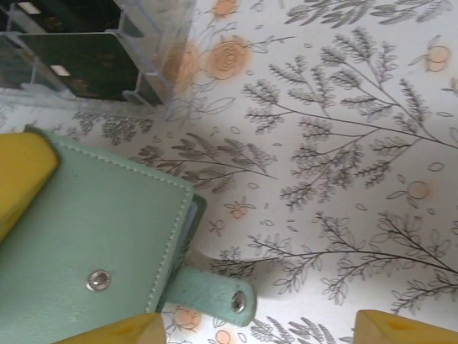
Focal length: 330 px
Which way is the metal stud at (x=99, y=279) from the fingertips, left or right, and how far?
left by 6.3 cm
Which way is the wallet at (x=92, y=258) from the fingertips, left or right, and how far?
left by 6.6 cm
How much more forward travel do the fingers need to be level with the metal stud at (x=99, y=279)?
around 3.5 cm
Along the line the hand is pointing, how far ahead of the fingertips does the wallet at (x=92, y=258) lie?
around 3.9 cm
